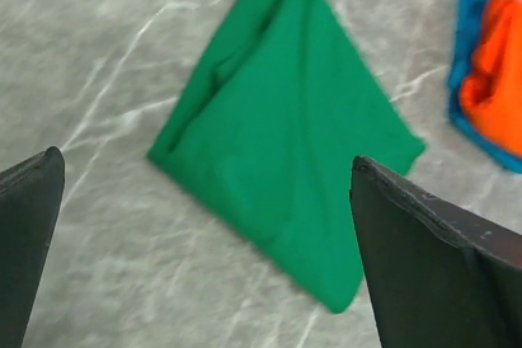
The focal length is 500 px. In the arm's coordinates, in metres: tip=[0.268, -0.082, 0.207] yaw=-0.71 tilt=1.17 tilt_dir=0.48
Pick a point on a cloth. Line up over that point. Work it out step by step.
Cloth: at (276, 112)
Spot straight below the gripper: (5, 169)
Gap right in the image ≈ 0.181 m
Gap up in the image ≈ 0.047 m
Image right, in the arm's axes = (cos(yaw), sin(yaw)) = (cos(-0.71), sin(-0.71)) = (0.758, -0.652)
Image up, in the arm's axes = (-sin(yaw), cos(yaw)) = (0.652, 0.758)
Move = gap right · image right + gap up · image up = 0.181 · (0.758, -0.652) + 0.047 · (0.652, 0.758) = (0.168, -0.082) m
Goal = tip + move = (0.268, -0.082) + (0.168, -0.082) = (0.436, -0.164) m
Distance to move = √(0.168² + (-0.082)²) = 0.187 m
Lined up before the move (within 0.02 m)? 0.187 ≥ 0.02, so no
